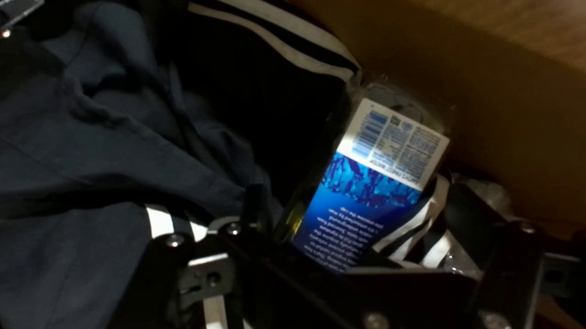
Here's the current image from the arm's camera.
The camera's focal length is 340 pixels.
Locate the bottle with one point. (371,191)
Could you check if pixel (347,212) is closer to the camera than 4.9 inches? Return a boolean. false
